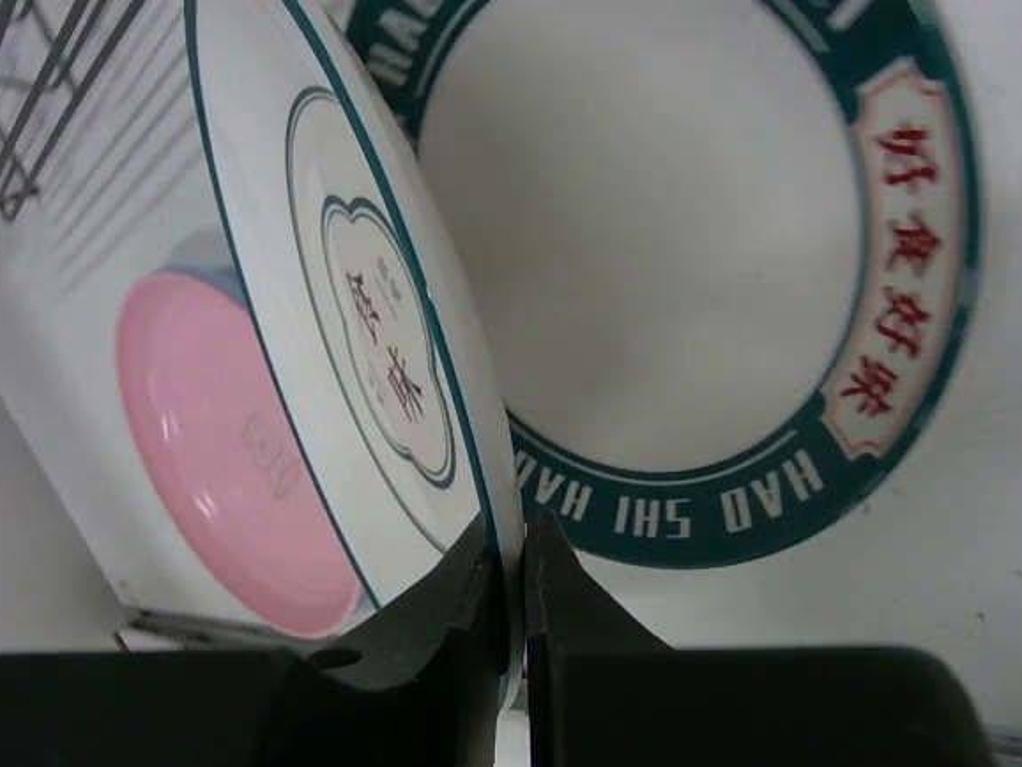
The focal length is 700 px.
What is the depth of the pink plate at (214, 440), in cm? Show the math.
Real size ≈ 20.1 cm
Edge pixels: (149, 276), (298, 634)
Apparent size = √((298 − 149)² + (634 − 276)²) = 388 px
Depth = focal length × real size ÷ apparent size = 700 × 20.1 ÷ 388 = 36.3 cm
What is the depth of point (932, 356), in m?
0.163
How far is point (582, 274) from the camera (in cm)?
21.7
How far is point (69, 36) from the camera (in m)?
0.338
